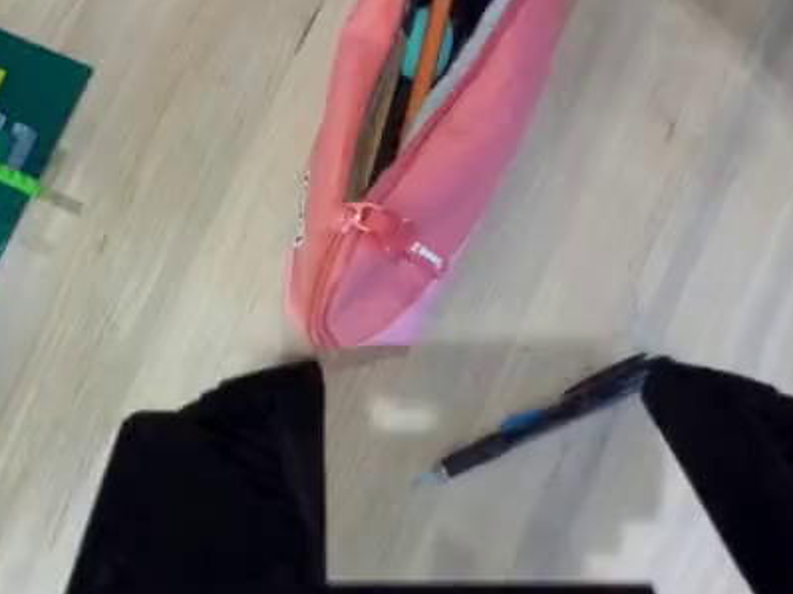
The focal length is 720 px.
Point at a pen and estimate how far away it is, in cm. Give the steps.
Pixel: (615, 382)
Endpoints: (419, 480), (650, 364)
Span in the image = sqrt((650 - 419)^2 + (480 - 364)^2) = 258 px
Real span ≈ 13.3 cm
Depth = focal length * real span / span in the image = 720 * 13.3 / 258 = 37.1 cm
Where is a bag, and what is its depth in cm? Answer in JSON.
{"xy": [390, 219], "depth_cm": 32.6}
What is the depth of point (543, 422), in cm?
37.7
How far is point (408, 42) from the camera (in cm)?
38.1
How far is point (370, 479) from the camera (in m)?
0.392
